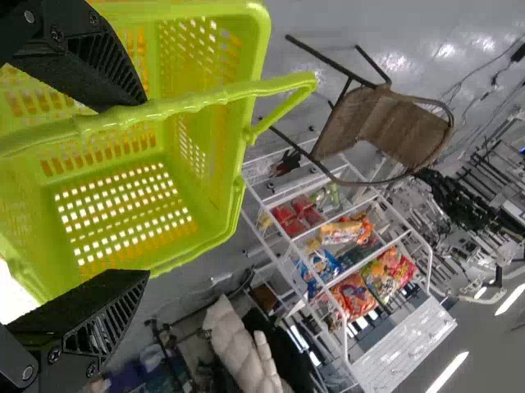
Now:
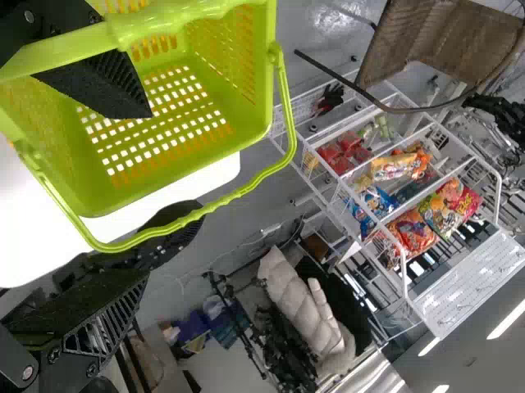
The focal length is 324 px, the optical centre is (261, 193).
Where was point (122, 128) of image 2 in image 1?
[96, 219]
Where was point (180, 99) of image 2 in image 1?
[153, 195]
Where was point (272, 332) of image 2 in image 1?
[213, 387]
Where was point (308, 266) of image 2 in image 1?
[255, 318]
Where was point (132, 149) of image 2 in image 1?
[103, 241]
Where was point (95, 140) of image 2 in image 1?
[69, 229]
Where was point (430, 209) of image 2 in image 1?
[371, 274]
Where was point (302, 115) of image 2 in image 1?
[261, 174]
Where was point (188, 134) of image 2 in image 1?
[157, 230]
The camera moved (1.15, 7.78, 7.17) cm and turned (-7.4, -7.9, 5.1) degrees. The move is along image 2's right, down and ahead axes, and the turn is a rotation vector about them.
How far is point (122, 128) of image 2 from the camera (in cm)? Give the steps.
In image 1: (96, 219)
Lens distortion: small
Corrected for the turn = (96, 219) rotated by (7.4, 7.9, -5.1) degrees = (150, 189)
Parallax in y = 189 - 128 = 61 px
Pixels from centre = 189 - 193 = -4 px
Depth = (focal length * move down - pixels from centre * move ahead) / parallax = (324 * 7.78 - (-4) * 7.17) / 61 = (2520.72 - (-28.68)) / 61 = 2549.4 / 61 = 41.8 cm
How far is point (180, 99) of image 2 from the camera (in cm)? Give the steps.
In image 1: (153, 195)
Lens distortion: small
Corrected for the turn = (153, 195) rotated by (7.4, 7.9, -5.1) degrees = (199, 161)
Parallax in y = 161 - 99 = 62 px
Pixels from centre = 161 - 193 = -32 px
Depth = (focal length * move down - pixels from centre * move ahead) / parallax = (324 * 7.78 - (-32) * 7.17) / 62 = (2520.72 - (-229.44)) / 62 = 2750.16 / 62 = 44.4 cm
